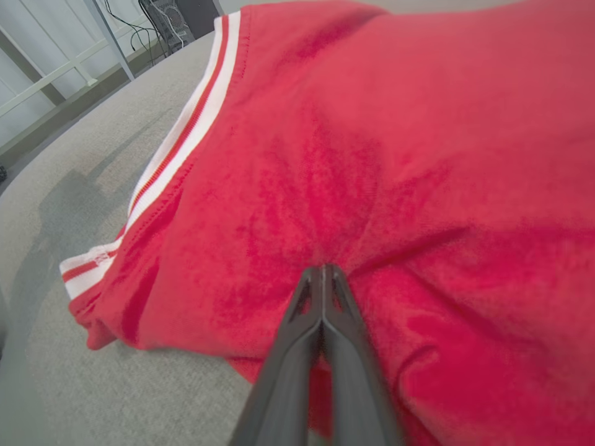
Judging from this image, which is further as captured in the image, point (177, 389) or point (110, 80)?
point (110, 80)

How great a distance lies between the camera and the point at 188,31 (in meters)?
1.325

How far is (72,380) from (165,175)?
0.352ft

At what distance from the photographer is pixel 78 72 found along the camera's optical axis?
70.46 inches

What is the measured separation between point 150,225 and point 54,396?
0.094 metres

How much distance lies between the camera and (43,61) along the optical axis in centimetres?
168.4

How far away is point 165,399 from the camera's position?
11.7 cm

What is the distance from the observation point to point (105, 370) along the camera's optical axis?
0.139 meters

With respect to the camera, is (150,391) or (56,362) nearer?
(150,391)

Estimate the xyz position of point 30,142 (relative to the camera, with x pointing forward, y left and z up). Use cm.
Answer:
(169.6, 141.4, 42.4)

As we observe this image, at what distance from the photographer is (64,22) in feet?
5.537

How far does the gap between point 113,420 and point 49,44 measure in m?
2.213

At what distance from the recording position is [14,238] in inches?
10.41

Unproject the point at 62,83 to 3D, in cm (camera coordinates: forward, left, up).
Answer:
(177.0, 128.4, 76.1)

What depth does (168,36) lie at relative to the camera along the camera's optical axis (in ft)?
4.300

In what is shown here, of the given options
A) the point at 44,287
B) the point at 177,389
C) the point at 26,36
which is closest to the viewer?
the point at 177,389

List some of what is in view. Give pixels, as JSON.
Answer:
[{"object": "cloth", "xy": [447, 154]}]

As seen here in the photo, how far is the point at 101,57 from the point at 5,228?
1.978 meters
